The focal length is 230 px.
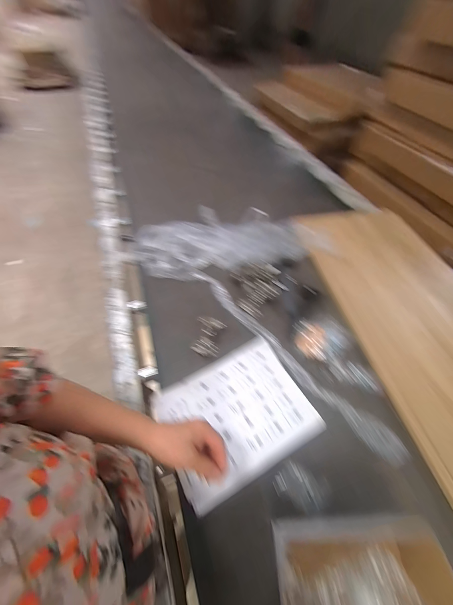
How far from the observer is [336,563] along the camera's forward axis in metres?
0.351

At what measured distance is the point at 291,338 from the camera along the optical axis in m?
0.589

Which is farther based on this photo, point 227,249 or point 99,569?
point 227,249

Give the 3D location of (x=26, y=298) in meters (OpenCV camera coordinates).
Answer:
(-1.581, -0.033, 1.855)

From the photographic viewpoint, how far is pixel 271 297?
638 millimetres

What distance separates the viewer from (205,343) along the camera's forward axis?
56.2 cm

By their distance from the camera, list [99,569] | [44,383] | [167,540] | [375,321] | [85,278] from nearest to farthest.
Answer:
[99,569]
[44,383]
[167,540]
[375,321]
[85,278]

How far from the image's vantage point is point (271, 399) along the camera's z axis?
51.1 centimetres

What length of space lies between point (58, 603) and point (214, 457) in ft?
0.659

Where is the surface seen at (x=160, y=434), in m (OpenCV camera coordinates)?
(-0.092, 0.183, 0.327)

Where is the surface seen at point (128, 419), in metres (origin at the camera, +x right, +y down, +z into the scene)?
(-0.137, 0.163, 0.327)

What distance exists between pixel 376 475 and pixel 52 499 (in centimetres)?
50.5

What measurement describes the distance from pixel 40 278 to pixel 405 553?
250.0 cm

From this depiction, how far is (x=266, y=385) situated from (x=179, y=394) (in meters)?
0.192

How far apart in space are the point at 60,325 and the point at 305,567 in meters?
1.783

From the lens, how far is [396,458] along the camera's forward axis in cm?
44.1

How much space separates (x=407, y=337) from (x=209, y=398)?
65.5 centimetres

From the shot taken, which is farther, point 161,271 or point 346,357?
point 161,271

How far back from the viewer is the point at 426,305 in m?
0.737

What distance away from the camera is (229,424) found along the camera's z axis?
0.482m

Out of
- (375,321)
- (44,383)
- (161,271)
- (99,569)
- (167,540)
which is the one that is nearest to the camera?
(99,569)

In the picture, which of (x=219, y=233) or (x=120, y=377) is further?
(x=219, y=233)

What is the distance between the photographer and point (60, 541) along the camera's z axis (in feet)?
0.563
